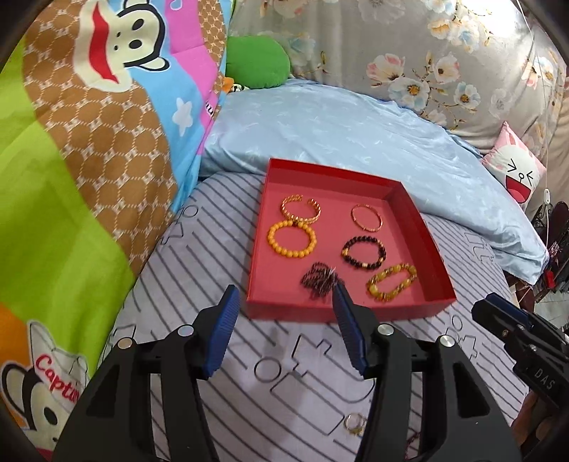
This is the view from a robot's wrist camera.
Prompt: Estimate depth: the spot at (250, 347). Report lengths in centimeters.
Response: around 19.0 cm

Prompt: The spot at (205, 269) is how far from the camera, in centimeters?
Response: around 24.0 cm

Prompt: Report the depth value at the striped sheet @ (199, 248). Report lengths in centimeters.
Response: around 25.8 cm

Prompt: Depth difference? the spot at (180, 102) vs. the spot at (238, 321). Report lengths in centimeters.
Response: around 6.0 cm

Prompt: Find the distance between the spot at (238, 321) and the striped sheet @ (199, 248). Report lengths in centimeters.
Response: around 10.5 cm

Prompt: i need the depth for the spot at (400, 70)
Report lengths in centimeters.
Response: around 72.0 cm

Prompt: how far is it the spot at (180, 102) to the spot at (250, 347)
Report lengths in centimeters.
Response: around 34.4 cm

